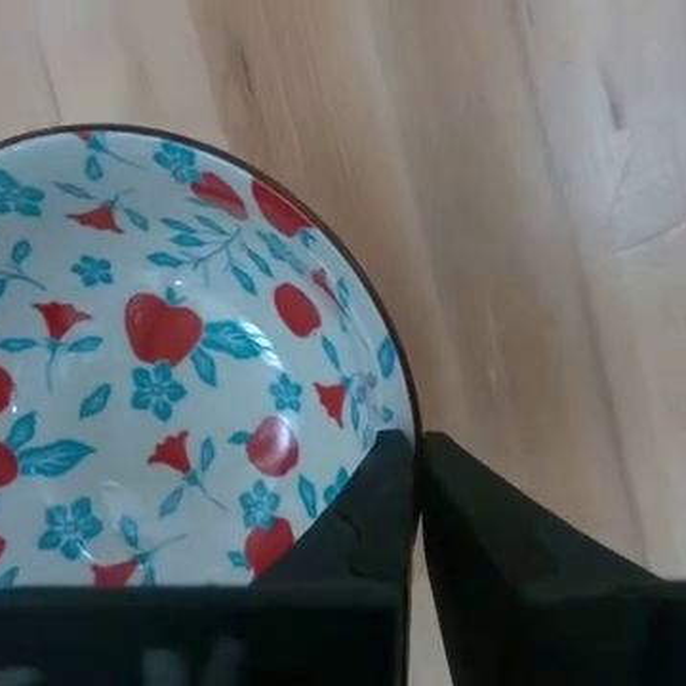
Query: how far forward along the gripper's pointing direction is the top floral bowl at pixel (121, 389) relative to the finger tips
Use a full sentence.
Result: The approach-axis offset between the TCP and the top floral bowl at pixel (121, 389) is 4 cm.
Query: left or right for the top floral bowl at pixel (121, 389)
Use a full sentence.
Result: To reach the top floral bowl at pixel (121, 389), the hand has to go left.
